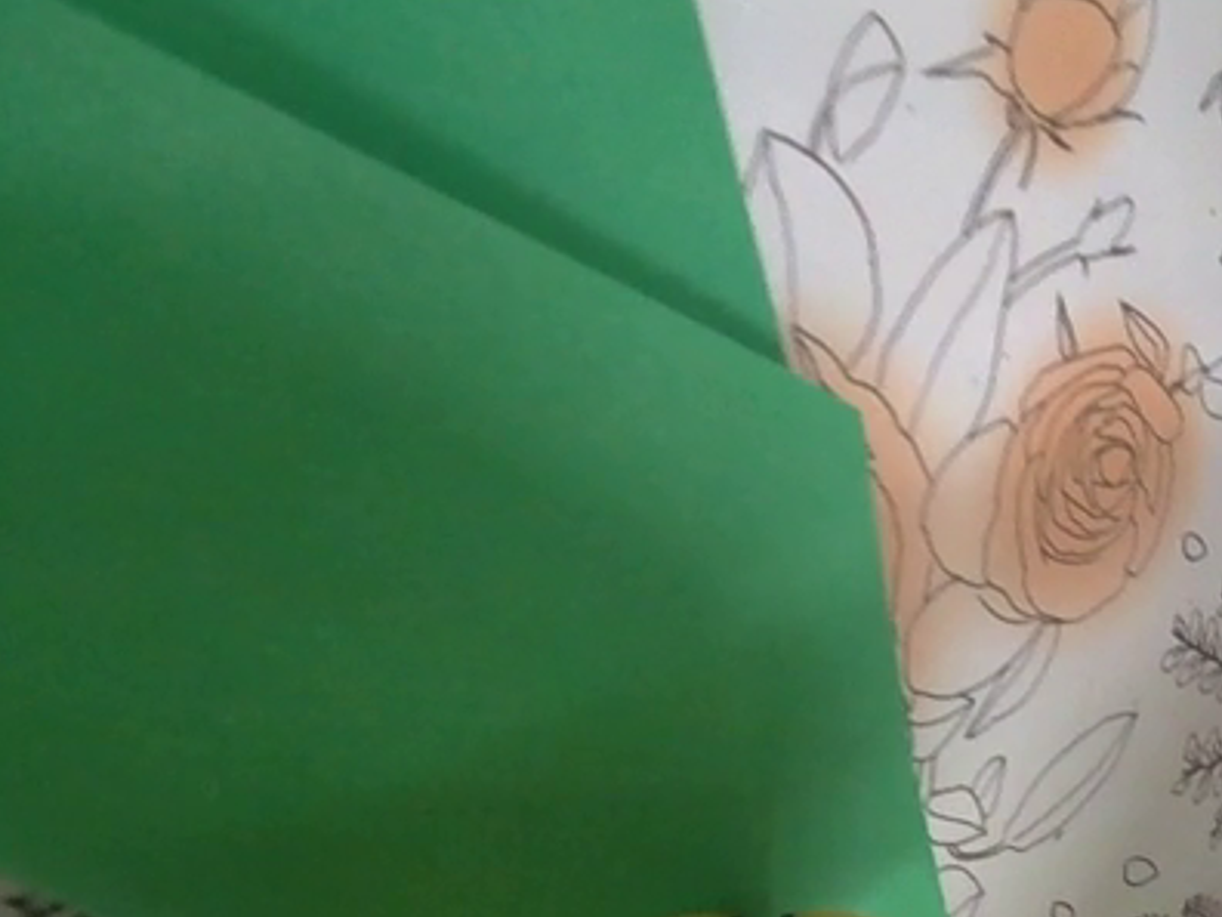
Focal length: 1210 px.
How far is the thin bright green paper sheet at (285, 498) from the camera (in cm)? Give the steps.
Actual span ≈ 4.4 cm
Edge pixels: (80, 905), (439, 194)
Span in the image = √((439 - 80)² + (905 - 194)²) = 796 px
Depth = focal length · actual span / span in the image = 1210 · 4.4 / 796 = 6.7 cm
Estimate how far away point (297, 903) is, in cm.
7.2
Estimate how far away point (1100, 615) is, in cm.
11.7
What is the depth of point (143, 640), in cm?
6.3
